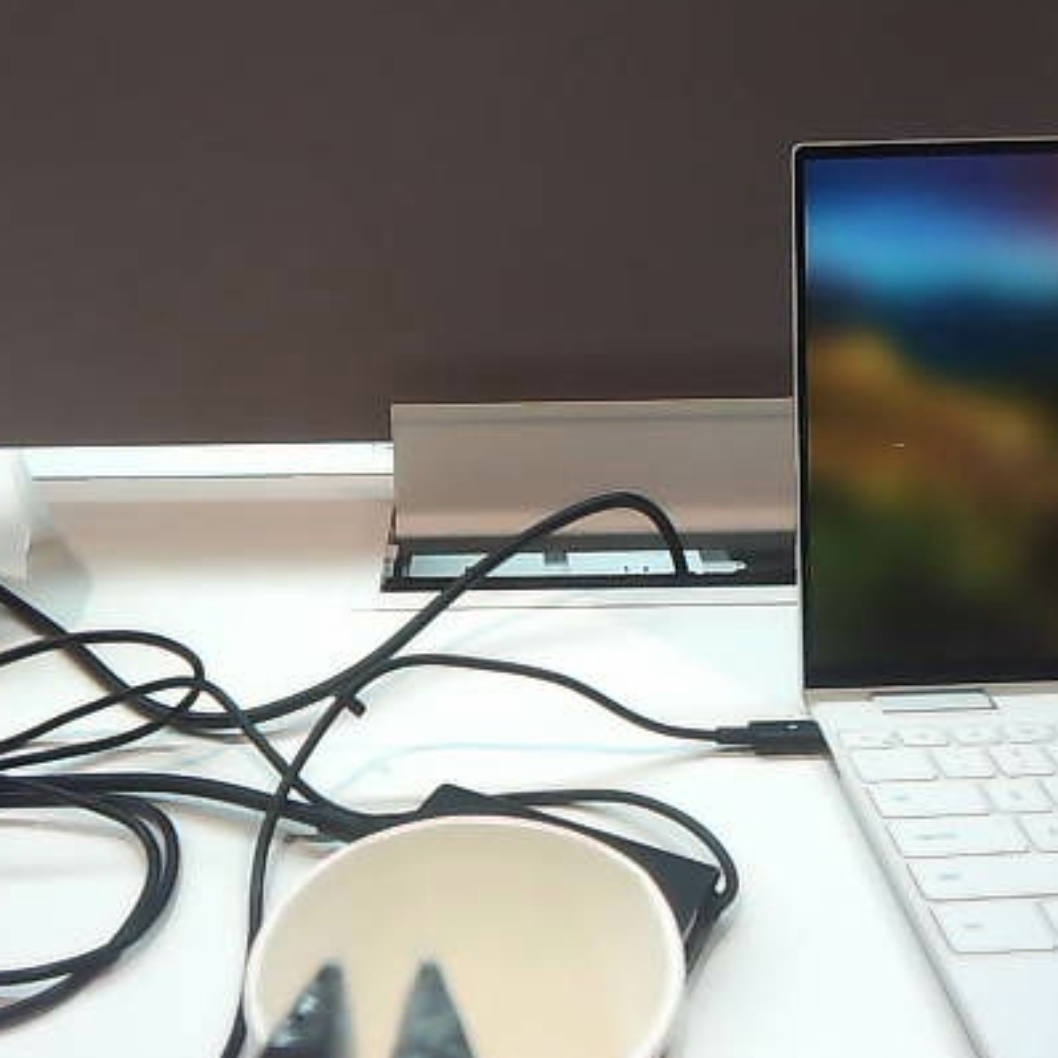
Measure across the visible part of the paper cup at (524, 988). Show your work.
Physical size ≈ 7.2 cm
Edges: (245, 980), (681, 994)
Apparent size = √((681 − 245)² + (994 − 980)²) = 436 px
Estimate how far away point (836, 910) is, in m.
0.344
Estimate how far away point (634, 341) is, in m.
0.608
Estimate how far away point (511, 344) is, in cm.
60.9
